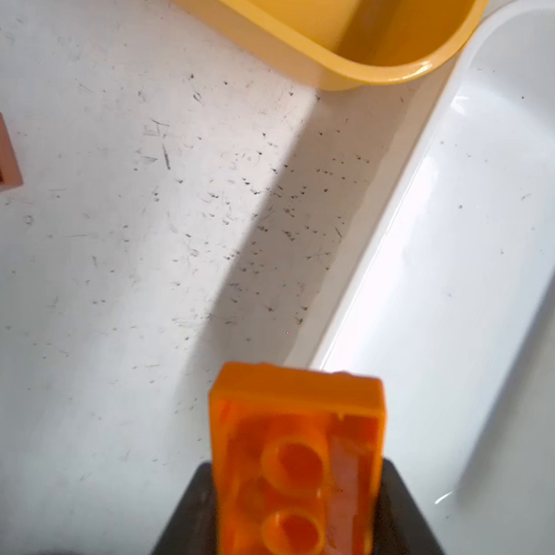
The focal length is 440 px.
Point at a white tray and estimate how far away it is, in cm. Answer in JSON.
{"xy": [547, 255], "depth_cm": 26.0}
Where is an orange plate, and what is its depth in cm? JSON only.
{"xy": [296, 435], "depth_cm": 7.8}
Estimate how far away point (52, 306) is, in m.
0.206
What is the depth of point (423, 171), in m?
0.241
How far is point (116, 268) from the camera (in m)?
0.211
